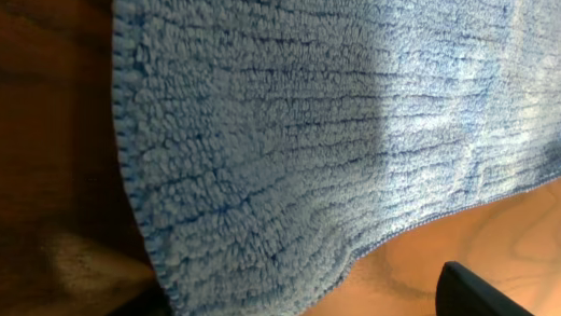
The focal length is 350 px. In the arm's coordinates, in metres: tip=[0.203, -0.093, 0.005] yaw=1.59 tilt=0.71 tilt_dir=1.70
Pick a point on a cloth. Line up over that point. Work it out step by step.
Cloth: pixel (346, 91)
Where the gripper would land: (304, 270)
Gap right in the picture: about 0.026 m
Gap up in the picture: about 0.045 m
Picture right, in the arm's axes = (cos(yaw), sin(yaw)) = (cos(1.59), sin(1.59)) = (-0.019, 1.000)
Picture up, in the arm's axes = (-sin(yaw), cos(yaw)) = (-1.000, -0.019)
Move = gap right * picture right + gap up * picture up = 0.026 * (-0.019, 1.000) + 0.045 * (-1.000, -0.019) = (-0.045, 0.025) m
Target = tip + move = (0.203, -0.093) + (-0.045, 0.025) = (0.158, -0.068) m
Distance to move = sqrt((-0.045)^2 + 0.025^2) = 0.051 m
Lined up to begin with (within 0.02 m)? 0.051 >= 0.02, so no
